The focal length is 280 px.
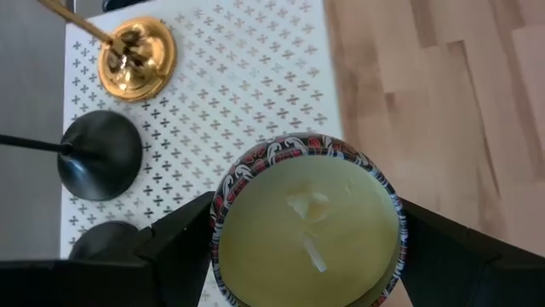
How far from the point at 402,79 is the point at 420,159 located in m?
0.095

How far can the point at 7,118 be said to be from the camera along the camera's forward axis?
1.464 metres

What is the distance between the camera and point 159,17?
0.208 meters

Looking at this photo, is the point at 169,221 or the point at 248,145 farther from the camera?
the point at 248,145

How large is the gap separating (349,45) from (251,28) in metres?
0.189

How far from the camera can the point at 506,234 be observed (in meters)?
0.275

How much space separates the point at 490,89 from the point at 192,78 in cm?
31.3

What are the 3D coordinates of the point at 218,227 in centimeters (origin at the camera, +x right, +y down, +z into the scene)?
(-2.1, 2.6, 10.0)

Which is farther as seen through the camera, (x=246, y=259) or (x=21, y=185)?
(x=21, y=185)

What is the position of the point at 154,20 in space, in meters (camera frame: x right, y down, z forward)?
(-0.090, -0.101, 0.203)

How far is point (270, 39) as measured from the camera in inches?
7.40

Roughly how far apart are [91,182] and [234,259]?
143mm

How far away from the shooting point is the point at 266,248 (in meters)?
0.102

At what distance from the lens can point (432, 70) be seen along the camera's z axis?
315 millimetres

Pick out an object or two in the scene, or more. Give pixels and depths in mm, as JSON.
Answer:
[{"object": "black candle holder", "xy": [97, 155], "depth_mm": 186}, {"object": "gold candle holder", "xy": [136, 55], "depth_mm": 195}, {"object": "round patterned candle tin", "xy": [308, 223], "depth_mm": 101}]

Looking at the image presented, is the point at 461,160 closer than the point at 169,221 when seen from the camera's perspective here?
No

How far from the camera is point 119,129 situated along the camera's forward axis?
7.63 inches

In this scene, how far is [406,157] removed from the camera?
1.012 feet
